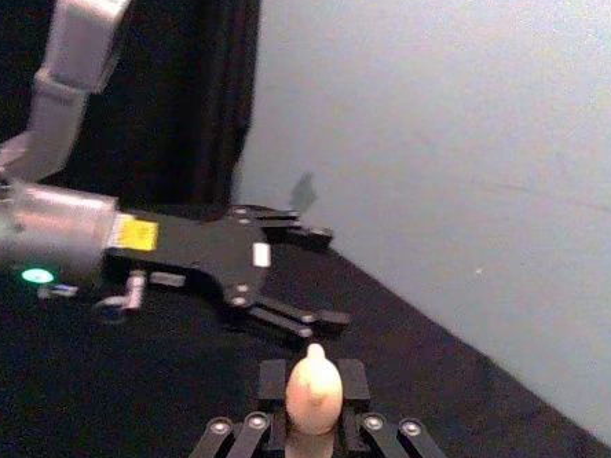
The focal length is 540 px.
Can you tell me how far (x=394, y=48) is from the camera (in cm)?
63.9

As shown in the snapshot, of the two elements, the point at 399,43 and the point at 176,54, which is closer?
the point at 399,43

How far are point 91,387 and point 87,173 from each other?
21.83 inches

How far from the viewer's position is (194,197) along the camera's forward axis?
95.6 centimetres

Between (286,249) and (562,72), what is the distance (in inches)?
15.57

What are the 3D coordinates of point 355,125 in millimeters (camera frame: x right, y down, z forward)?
(65, -135, 706)

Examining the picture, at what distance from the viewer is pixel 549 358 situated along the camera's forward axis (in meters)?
0.494

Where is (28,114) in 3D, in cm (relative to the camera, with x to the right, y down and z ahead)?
(-42.4, -17.5, 80.4)

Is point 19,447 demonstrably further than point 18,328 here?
No

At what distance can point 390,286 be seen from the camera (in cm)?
66.6

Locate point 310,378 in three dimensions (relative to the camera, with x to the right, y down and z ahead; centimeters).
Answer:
(0.1, 3.9, 14.3)

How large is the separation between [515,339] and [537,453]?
12.3 centimetres

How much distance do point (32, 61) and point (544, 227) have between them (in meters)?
0.730

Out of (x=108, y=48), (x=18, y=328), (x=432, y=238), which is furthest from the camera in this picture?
(x=432, y=238)

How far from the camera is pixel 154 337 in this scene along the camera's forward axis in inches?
19.08

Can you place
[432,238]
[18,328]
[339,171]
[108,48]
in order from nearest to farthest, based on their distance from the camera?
[108,48] → [18,328] → [432,238] → [339,171]

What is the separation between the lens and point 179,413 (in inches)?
15.68

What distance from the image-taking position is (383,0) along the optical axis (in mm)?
650

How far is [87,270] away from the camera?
0.306 meters

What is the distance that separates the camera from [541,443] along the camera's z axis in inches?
16.98

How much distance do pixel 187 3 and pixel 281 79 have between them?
0.660 feet

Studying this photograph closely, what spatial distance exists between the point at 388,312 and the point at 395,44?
312mm

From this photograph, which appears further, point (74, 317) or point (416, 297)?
point (416, 297)
